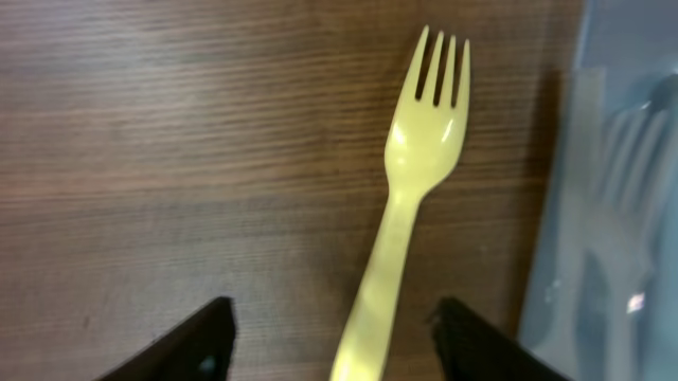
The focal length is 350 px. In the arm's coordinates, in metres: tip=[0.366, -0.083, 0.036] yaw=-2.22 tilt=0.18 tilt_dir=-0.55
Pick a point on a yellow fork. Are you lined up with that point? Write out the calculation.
Yellow fork: pixel (408, 212)
Where the gripper would land: (338, 244)
Error right in the picture ≈ 0.025 m
Error up in the picture ≈ 0.017 m
Picture right, in the arm's axes = (cos(yaw), sin(yaw)) = (cos(-2.22), sin(-2.22)) = (-0.605, -0.797)
Picture up, in the arm's axes = (-sin(yaw), cos(yaw)) = (0.797, -0.605)
Move = error right * picture right + error up * picture up = 0.025 * (-0.605, -0.797) + 0.017 * (0.797, -0.605) = (-0.002, -0.030) m
New position = tip + move = (0.366, -0.083) + (-0.002, -0.030) = (0.364, -0.113) m
Distance to move = sqrt((-0.002)^2 + (-0.030)^2) = 0.030 m
Lined up (within 0.02 m)? 0.030 >= 0.02, so no
